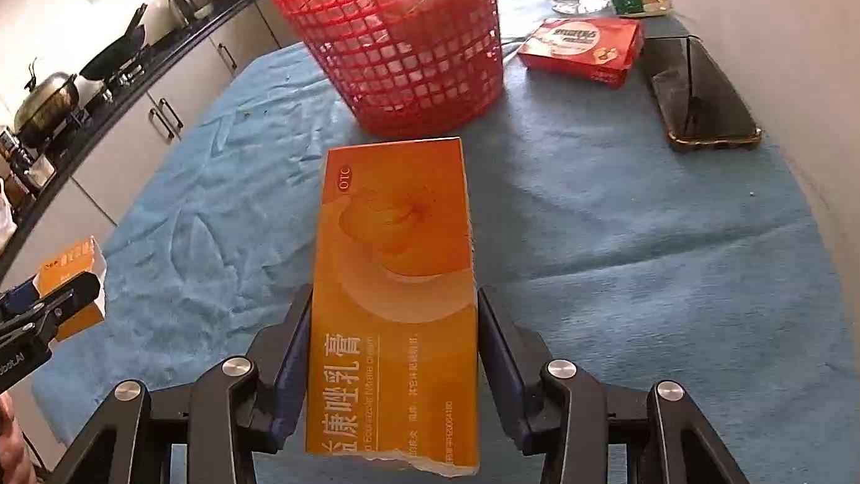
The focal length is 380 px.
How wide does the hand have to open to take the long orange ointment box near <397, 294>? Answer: About 4.6 cm across.
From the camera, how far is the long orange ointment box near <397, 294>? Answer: 10.1 cm.
